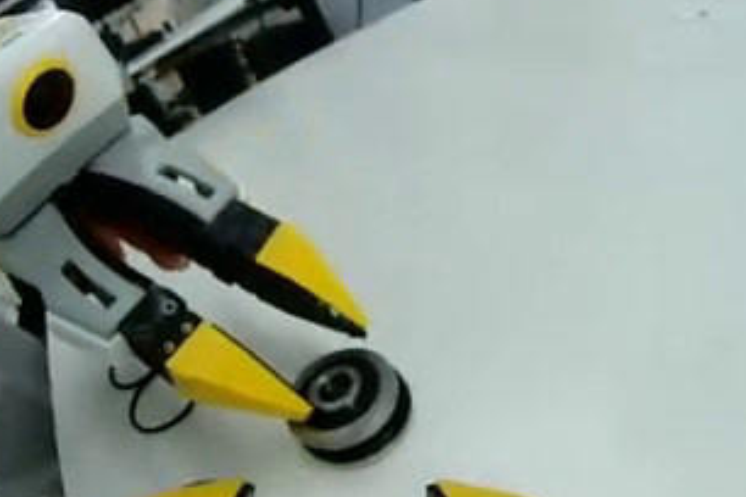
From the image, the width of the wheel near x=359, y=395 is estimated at 4.0 cm.
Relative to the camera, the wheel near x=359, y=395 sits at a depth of 16.4 cm.
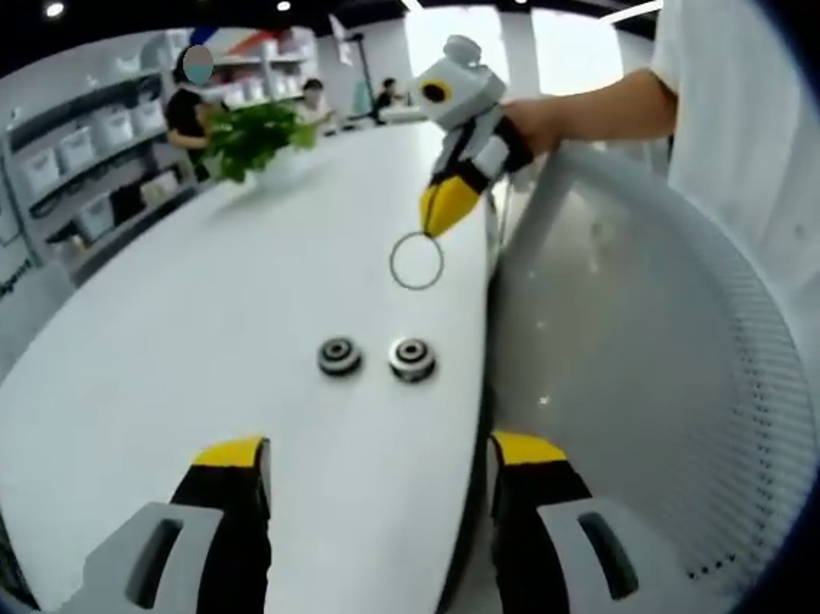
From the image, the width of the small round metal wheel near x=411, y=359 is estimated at 4.1 cm.
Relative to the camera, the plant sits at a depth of 70.4 cm.
